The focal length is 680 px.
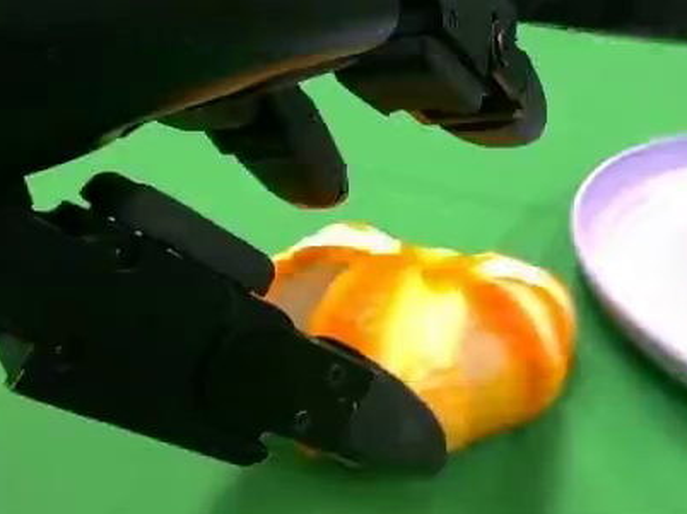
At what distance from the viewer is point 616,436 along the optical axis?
0.198 meters

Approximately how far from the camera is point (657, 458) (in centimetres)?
19.0

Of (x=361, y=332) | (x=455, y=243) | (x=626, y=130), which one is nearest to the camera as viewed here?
(x=361, y=332)

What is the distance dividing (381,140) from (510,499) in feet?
0.827

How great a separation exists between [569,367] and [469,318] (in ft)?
0.194

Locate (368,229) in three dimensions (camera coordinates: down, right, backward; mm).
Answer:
(-10, 9, -238)

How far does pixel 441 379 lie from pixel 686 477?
7.7 cm

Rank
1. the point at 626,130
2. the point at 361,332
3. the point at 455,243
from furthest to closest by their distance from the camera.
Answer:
the point at 626,130
the point at 455,243
the point at 361,332

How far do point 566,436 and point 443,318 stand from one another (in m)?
0.057

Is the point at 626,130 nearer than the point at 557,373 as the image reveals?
No

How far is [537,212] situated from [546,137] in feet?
0.292

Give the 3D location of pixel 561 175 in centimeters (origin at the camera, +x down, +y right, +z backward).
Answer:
(-4.3, 11.4, -34.3)

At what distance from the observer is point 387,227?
0.311 meters

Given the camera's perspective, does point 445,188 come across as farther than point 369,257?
Yes

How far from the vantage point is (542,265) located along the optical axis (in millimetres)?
275

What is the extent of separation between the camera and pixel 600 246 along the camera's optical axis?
0.880ft

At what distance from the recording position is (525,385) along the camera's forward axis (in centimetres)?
19.0

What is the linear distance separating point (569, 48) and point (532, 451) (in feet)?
1.370

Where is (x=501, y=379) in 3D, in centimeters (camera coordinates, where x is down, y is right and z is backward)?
(3.4, 4.4, -18.7)

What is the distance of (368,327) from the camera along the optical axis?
17.9 centimetres

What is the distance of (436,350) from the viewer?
180 mm

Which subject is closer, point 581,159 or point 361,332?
point 361,332

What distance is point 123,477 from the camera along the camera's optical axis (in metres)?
0.207
